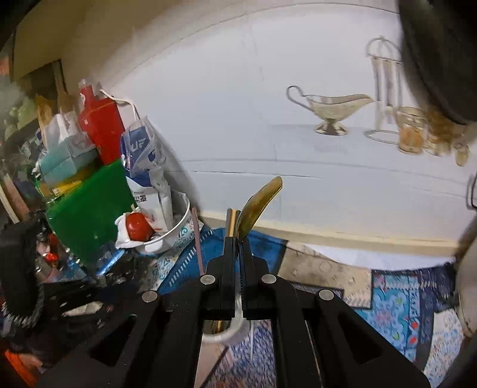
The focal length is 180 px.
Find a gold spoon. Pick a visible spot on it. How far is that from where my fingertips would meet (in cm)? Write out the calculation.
Where the fingertips would meet: pixel (234, 248), depth ≈ 12.9 cm
Gold spoon: pixel (255, 205), depth ≈ 12.0 cm
Forward = object depth - fingertip depth = 12.0 - 12.9 = -0.9 cm
Right of the fingertips ≈ 1.4 cm
Down from the fingertips ≈ -3.1 cm
Straight-line distance = √(forward² + right² + down²) = √((-0.9)² + 1.4² + (-3.1)²) = 3.5 cm
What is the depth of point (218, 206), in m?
0.47
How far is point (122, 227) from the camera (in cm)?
37.8
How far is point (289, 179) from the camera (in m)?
0.33
